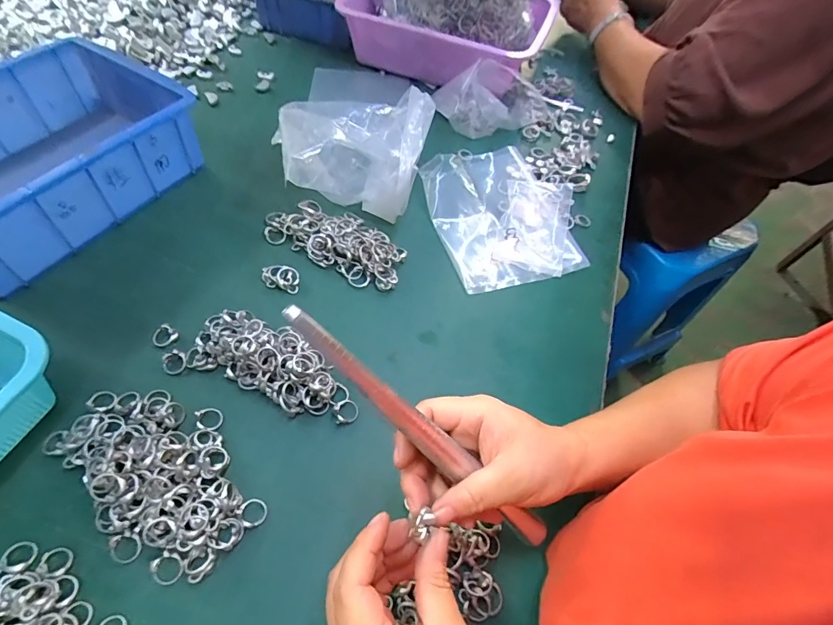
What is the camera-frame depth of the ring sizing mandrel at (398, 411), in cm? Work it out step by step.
Opposite edges: (283, 316), (544, 539)
Actual span parallel to the image plane ≈ 20.5 cm
Span in pixels = √((544 − 283)² + (539 − 316)²) = 343 px
Focal length ≈ 420 px
Distance = focal length × actual span / span in pixels = 420 × 20.5 / 343 = 25.1 cm
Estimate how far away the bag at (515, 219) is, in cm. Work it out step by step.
Opposite edges: (430, 219), (572, 187)
Actual span parallel to the image plane ≈ 17.8 cm
Span in pixels = √((572 − 430)² + (219 − 187)²) = 146 px
Distance = focal length × actual span / span in pixels = 420 × 17.8 / 146 = 51.2 cm
